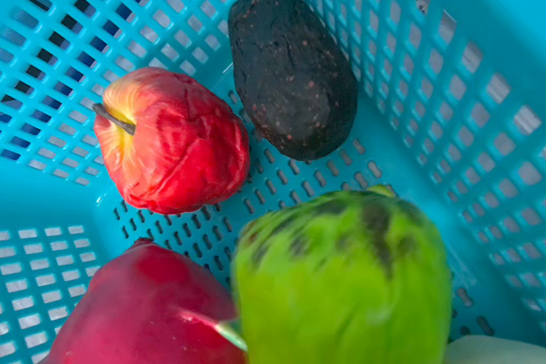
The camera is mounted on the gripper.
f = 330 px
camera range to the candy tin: Candy tin not visible
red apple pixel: [175, 147]
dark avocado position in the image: [290, 71]
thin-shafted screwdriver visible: No
